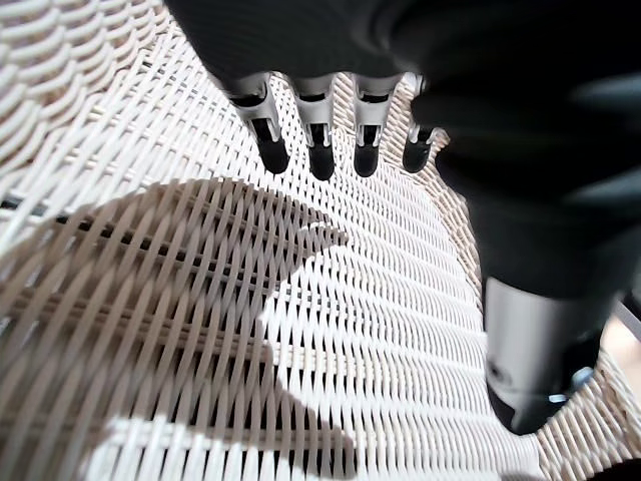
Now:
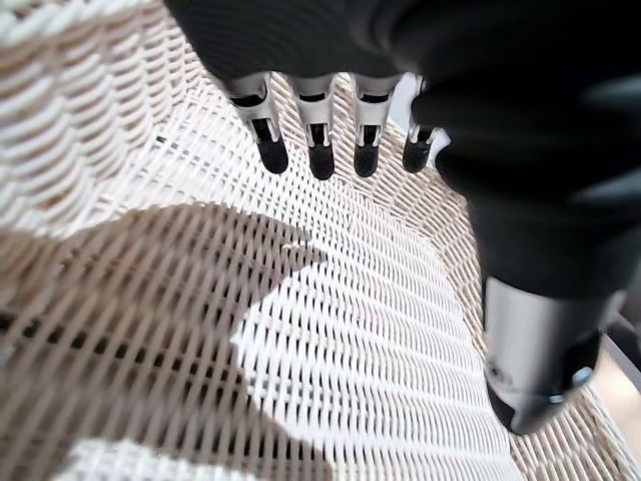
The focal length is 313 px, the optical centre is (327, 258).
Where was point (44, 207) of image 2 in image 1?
[41, 104]
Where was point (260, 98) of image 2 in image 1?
on the gripper
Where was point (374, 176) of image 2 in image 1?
hidden
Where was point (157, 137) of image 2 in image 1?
[145, 62]
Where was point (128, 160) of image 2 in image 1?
[117, 80]
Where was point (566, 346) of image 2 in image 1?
on the gripper
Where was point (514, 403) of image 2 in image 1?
on the gripper
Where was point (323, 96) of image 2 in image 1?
on the gripper
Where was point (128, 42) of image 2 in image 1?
out of view
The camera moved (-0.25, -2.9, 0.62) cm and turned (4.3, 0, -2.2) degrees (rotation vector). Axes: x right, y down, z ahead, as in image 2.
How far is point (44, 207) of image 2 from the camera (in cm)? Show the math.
Same point in image 1: (41, 104)
Lens distortion: small
Corrected for the turn = (41, 104) rotated by (-4.3, 0, 2.2) degrees = (56, 122)
Parallax in y = 122 − 207 = -85 px
Pixels from centre = 122 − 258 = -136 px
Depth = (focal length × move down − pixels from centre × move ahead) ÷ parallax = (313 × (-2.9) − (-136) × 0.62) ÷ (-85) = (-907.7 − (-84.32)) ÷ (-85) = -823.38 ÷ (-85) = 9.7 cm
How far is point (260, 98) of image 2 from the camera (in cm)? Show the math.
Same point in image 1: it moves with the camera, so can't triangulate
Estimated depth ≈ 10.2 cm
